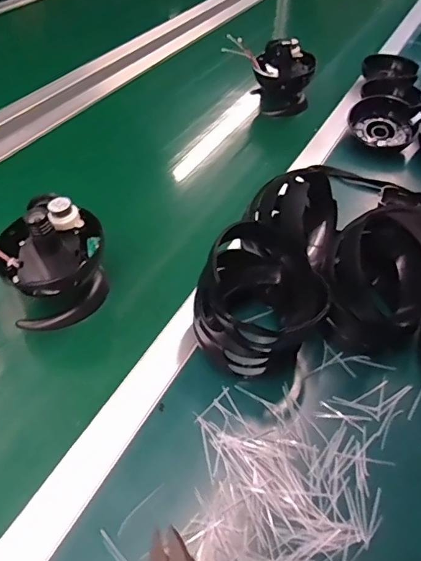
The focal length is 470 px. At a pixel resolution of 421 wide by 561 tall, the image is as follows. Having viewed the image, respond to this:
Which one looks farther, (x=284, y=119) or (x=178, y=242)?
(x=178, y=242)

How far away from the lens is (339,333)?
500mm

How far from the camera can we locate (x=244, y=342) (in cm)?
43.0

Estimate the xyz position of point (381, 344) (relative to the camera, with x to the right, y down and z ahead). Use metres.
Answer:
(0.178, 0.066, 0.493)

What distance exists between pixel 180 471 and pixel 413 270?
31.7cm

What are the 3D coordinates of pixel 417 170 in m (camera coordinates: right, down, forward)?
(0.349, -0.185, 0.780)

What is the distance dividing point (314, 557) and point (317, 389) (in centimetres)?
15.0

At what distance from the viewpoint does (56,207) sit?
50.4 cm

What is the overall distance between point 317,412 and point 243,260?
167 mm

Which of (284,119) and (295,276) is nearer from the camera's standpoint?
(295,276)

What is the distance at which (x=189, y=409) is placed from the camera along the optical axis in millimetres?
455

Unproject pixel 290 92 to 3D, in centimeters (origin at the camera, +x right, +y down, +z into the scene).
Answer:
(15.0, -35.0, 85.6)

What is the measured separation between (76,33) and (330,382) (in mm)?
1607

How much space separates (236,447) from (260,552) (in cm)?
8.3

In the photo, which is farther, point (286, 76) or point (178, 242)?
point (178, 242)

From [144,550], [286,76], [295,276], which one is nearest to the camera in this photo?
[144,550]

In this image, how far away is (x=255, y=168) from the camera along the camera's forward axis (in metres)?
1.00

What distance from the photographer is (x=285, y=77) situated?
2.798 feet

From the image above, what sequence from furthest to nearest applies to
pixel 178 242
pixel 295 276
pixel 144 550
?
pixel 178 242
pixel 295 276
pixel 144 550

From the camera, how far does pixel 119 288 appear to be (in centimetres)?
123.5

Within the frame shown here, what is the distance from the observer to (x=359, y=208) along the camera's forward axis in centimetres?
72.4

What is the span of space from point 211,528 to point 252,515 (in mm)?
35

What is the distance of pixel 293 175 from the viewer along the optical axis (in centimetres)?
53.4
